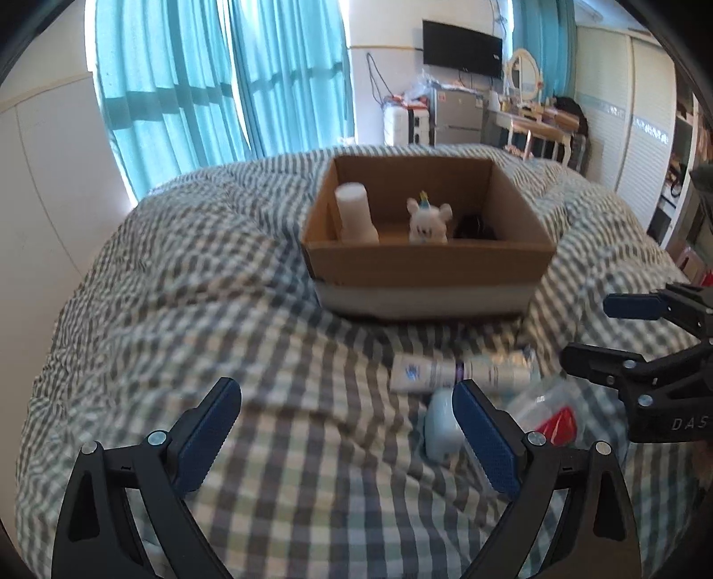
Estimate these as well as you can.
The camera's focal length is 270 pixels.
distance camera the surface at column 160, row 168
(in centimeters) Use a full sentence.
The surface at column 160, row 168 sits 89.0 cm from the camera.

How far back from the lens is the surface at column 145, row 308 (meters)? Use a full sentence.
Relative to the camera, the surface at column 145, row 308 sits at a depth of 0.207 m.

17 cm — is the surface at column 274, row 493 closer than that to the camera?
Yes.

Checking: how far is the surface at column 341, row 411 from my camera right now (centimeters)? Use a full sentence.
The surface at column 341, row 411 sits 15.7 cm from the camera.

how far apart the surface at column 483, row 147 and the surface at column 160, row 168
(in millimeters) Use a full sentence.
The distance from the surface at column 483, row 147 to the surface at column 160, row 168 is 1232 mm.

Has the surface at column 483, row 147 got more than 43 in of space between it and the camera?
No.

